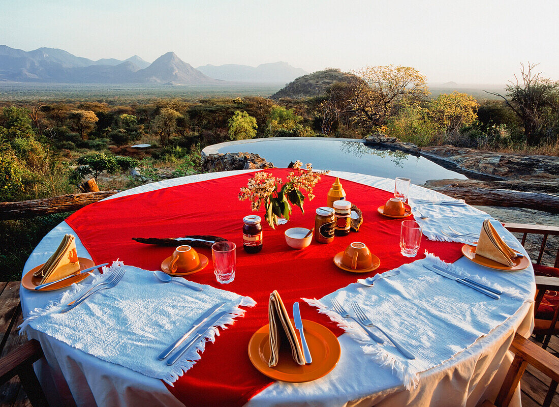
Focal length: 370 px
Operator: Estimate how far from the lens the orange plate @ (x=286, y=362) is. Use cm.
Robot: 64 centimetres
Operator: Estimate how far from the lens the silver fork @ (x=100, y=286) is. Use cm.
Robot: 85 centimetres
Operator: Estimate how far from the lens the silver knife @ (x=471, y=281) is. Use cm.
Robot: 88 centimetres
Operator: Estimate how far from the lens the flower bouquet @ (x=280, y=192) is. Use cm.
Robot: 109 centimetres
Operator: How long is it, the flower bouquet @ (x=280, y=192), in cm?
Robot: 27 centimetres
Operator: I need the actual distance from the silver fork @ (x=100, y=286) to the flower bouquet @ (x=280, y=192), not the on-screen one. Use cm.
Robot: 54 centimetres
